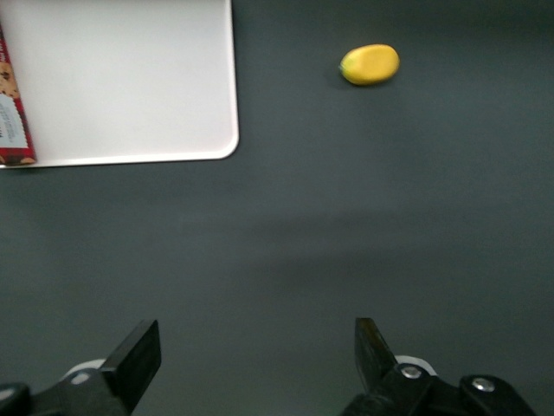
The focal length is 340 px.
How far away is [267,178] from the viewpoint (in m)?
0.55

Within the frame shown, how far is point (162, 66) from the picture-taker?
0.49 meters

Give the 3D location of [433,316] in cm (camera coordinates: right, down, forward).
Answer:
(29.1, 19.7, 63.2)

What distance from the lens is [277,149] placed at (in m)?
0.54

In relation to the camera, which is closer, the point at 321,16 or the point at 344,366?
the point at 321,16

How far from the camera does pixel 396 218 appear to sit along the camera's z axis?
58.5cm

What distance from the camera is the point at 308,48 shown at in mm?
511

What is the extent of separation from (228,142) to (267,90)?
100mm

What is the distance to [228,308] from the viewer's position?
586 millimetres

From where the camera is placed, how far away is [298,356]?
2.031 ft

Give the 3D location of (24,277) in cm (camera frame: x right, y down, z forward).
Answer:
(-41.0, 10.5, 53.7)

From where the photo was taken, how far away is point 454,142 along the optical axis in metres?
0.57

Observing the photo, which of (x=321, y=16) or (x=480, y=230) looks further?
(x=480, y=230)

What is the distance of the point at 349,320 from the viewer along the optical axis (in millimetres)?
614

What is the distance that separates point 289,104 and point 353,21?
0.518 feet

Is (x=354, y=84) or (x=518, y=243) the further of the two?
(x=518, y=243)

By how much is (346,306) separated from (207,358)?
0.878 feet

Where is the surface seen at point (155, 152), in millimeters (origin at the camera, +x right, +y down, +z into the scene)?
(-191, -93, 516)

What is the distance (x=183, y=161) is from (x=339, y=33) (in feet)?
1.02

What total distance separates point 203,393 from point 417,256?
0.46 metres

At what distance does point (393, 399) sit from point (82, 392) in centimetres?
8.7
